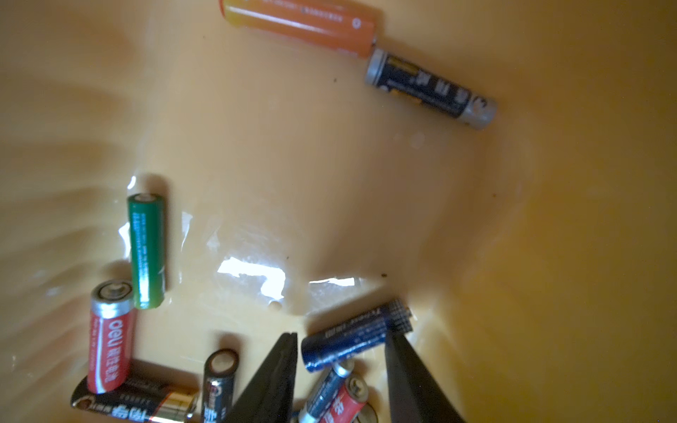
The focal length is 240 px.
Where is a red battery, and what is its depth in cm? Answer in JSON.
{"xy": [111, 326], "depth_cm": 9.2}
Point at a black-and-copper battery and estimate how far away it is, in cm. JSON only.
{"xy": [222, 363], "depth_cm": 10.5}
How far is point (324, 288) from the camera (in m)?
0.100
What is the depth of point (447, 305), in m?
0.104
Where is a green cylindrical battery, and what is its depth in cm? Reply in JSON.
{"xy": [146, 204], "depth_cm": 8.1}
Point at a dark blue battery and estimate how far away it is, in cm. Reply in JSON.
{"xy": [355, 335], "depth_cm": 9.8}
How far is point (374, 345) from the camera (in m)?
0.098
